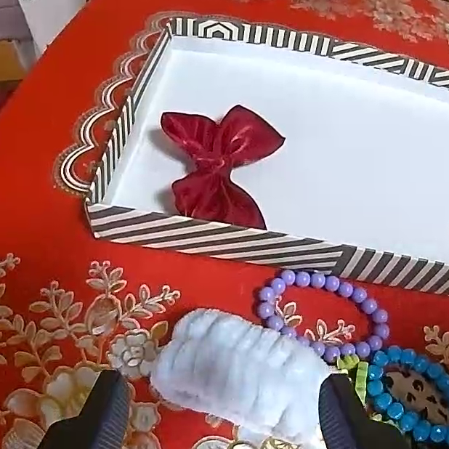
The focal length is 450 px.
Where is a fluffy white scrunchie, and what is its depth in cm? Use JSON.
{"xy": [229, 367], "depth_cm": 19.9}
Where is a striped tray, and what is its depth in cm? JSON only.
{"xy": [140, 224], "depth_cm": 24.8}
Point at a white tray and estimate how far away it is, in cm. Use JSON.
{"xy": [391, 142], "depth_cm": 33.6}
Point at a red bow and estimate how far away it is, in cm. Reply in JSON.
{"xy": [241, 138], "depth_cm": 29.6}
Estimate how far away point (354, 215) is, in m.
0.293
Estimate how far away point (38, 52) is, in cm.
80.3
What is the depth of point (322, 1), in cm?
47.5
